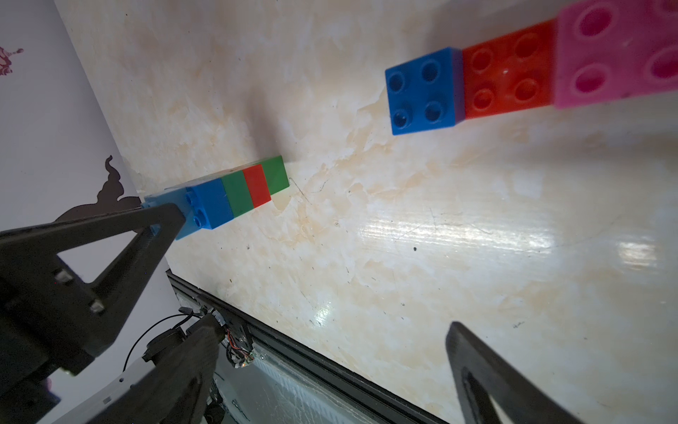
If a left-to-right scan line sweeps across the photo, does it pass the gripper before or after the pink brick located at (594, 28)?
(A) before
(B) after
Answer:
A
Numbering them 1 and 2 from the right in this photo, which gets number 1, the blue brick located at (424, 83) or the pink brick located at (594, 28)?
(A) the pink brick
(B) the blue brick
Answer:
A
